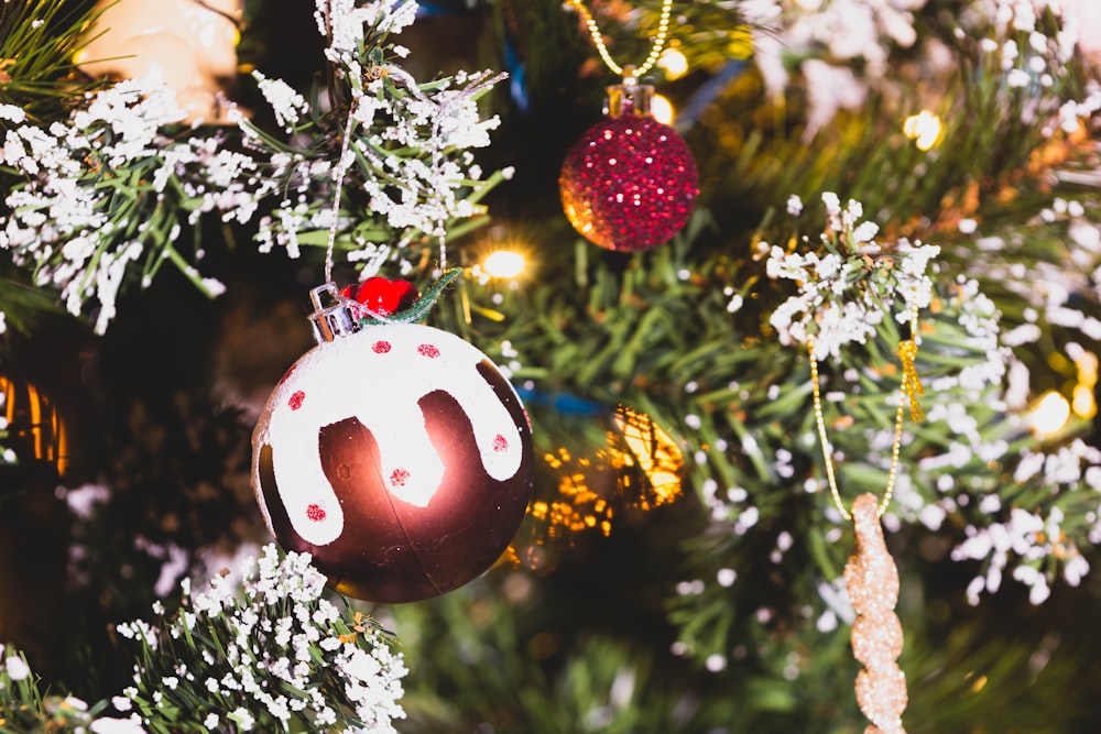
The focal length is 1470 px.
### Depth to the red glitter bauble at pixel (629, 183), please. In inches, please. Leave out the unit.
17.6

### Would a ruler show the red glitter bauble at pixel (629, 183) as wider than 3 in? Answer yes or no.
no

